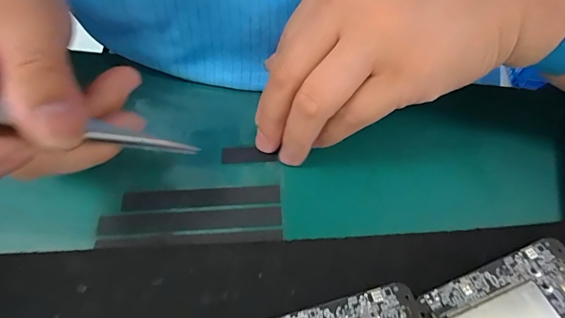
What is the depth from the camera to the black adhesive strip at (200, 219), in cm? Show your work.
Edge pixels: (97, 226), (281, 214)
Real span across the line of sight: about 9.3 cm
Span in pixels = sqrt((281 - 97)^2 + (226 - 214)^2) = 184 px
Focal length: about 370 px
Depth = focal length * real span / span in pixels = 370 * 9.3 / 184 = 18.7 cm
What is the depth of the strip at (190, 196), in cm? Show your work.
Edge pixels: (121, 201), (279, 194)
Real span across the line of sight: about 8.2 cm
Span in pixels = sqrt((279 - 121)^2 + (201 - 194)^2) = 158 px
Depth = focal length * real span / span in pixels = 370 * 8.2 / 158 = 19.2 cm
